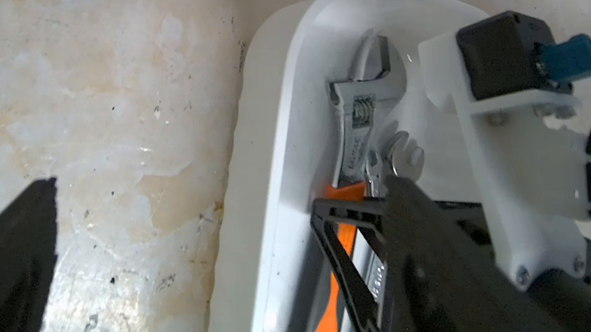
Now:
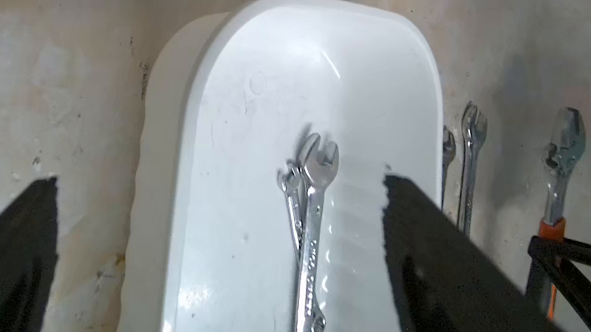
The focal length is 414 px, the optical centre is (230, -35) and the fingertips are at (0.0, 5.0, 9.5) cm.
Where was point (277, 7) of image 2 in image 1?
out of view
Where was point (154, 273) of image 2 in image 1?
[255, 220]
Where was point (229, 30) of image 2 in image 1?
[314, 9]
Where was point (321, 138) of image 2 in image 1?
[405, 135]
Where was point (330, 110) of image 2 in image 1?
[414, 107]
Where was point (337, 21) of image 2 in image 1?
[416, 12]
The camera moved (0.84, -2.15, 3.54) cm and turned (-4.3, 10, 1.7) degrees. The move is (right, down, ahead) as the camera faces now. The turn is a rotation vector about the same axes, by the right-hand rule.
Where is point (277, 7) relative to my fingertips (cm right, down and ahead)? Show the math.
In image 1: out of view, so can't triangulate
Estimated depth ≈ 16.6 cm
Right of the camera = (x − centre x) × depth ÷ focal length = (277 − 230) × 16.6 ÷ 414 = 1.9 cm
Down from the camera = (y − centre y) × depth ÷ focal length = (7 − (-35)) × 16.6 ÷ 414 = 1.7 cm
Offset = (right, down, depth) − fingertips = (1.9, 1.7, 16.6) − (0.0, 5.0, 9.5) = (1.9, -3.3, 7.1) cm
Would closing now pinch that exact spot? no
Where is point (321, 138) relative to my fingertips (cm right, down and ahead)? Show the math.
In image 1: (405, 135)
Lens distortion: small
Without the rotation = (405, 135) rotated by (4.3, -10, -1.7) degrees = (326, 88)
Shift in y = 88 − 138 = -50 px
Pixels from centre = 88 − (-35) = 123 px
Depth = (focal length × move down − pixels from centre × move ahead) ÷ shift = (414 × (-2.15) − 123 × 3.54) ÷ (-50) = (-890.1 − 435.42) ÷ (-50) = -1325.52 ÷ (-50) = 26.5 cm
Right of the camera ≈ 5.9 cm
Down from the camera ≈ 10.4 cm
Offset = (right, down, depth) − fingertips = (5.9, 10.4, 26.5) − (0.0, 5.0, 9.5) = (5.9, 5.4, 17.0) cm
Would closing now pinch that exact spot? no
